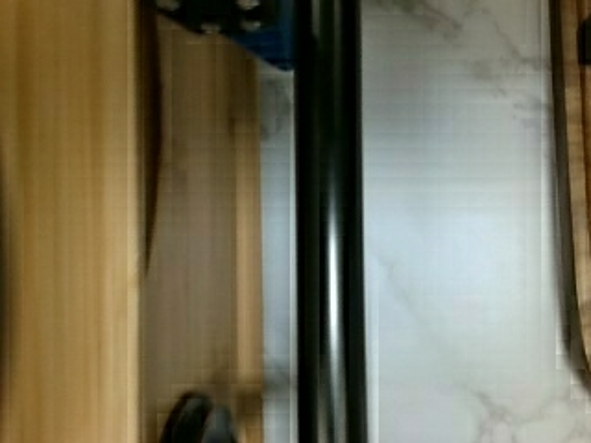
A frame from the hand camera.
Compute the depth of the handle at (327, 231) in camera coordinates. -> Approx. 16.8 centimetres.
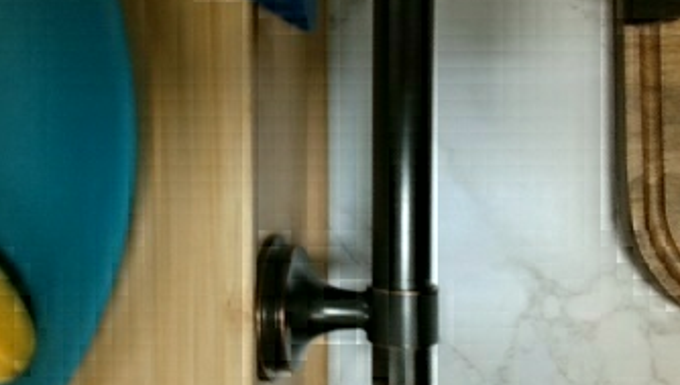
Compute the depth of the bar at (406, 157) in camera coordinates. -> Approx. 21.0 centimetres.
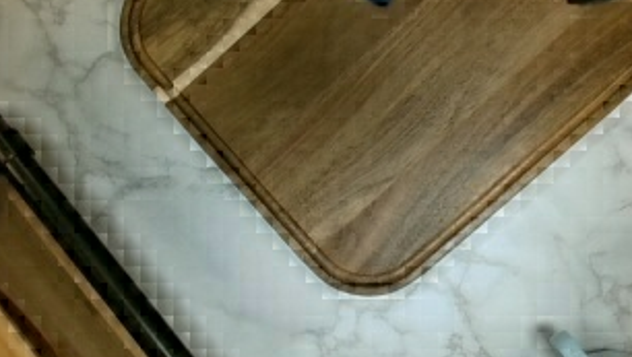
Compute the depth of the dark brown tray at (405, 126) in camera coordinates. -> Approx. 46.3 centimetres.
